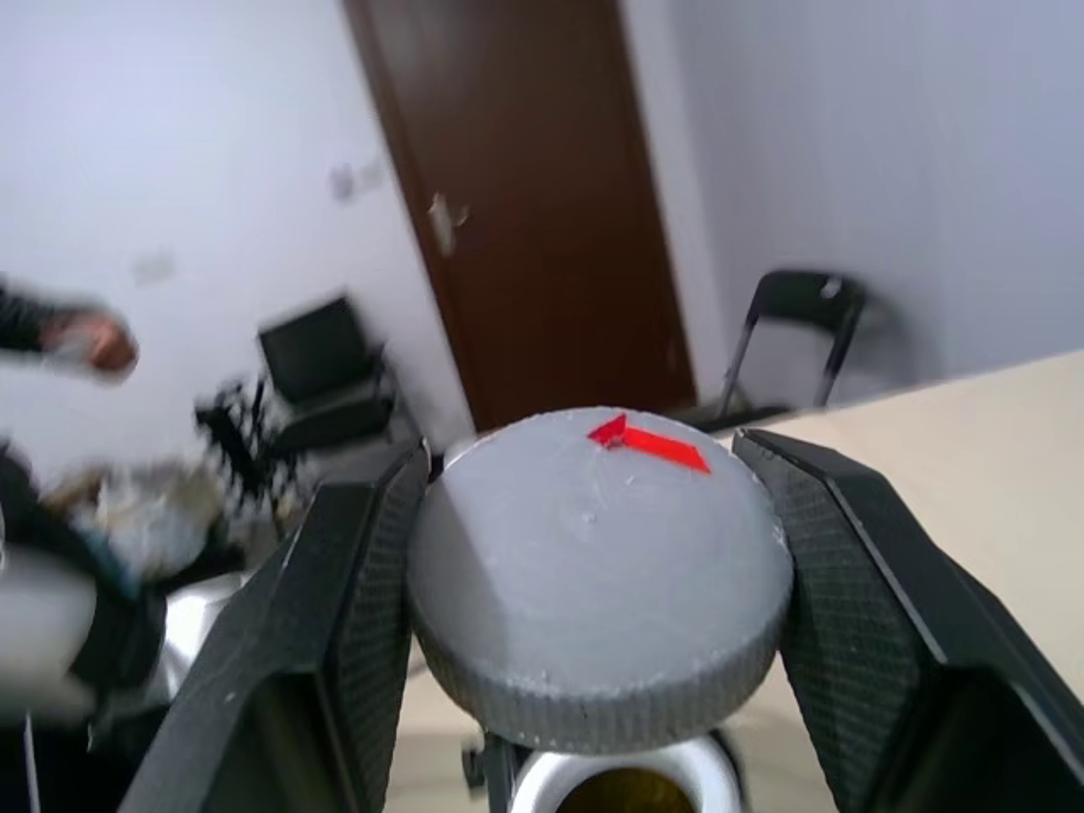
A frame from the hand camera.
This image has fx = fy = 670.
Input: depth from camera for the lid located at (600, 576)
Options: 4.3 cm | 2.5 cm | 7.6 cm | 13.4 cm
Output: 7.6 cm
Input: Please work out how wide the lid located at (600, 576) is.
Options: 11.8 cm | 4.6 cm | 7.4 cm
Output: 4.6 cm
